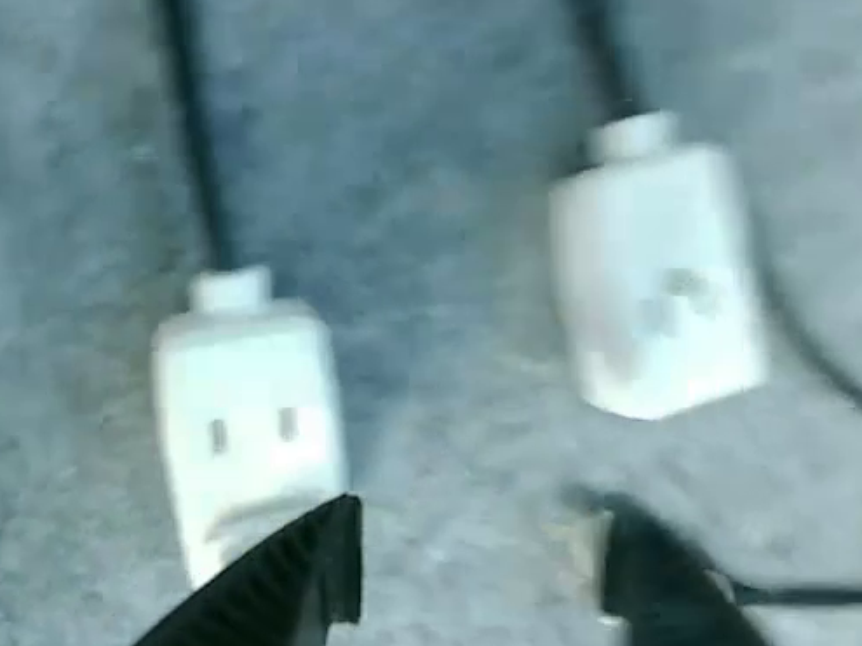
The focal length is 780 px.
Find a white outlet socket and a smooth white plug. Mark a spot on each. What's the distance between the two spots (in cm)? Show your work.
White outlet socket: pixel (249, 441), depth: about 13.6 cm
Smooth white plug: pixel (657, 288), depth: about 14.7 cm
Difference in the image plane: about 7.9 cm
Depth difference = 14.7 - 13.6 = 1.1 cm
Straight-line distance = sqrt(difference in the image plane^2 + depth difference^2) = sqrt(7.9^2 + 1.1^2) = 8.0 cm
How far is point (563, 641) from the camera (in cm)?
19.4
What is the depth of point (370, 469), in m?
0.17
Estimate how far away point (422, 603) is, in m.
0.18
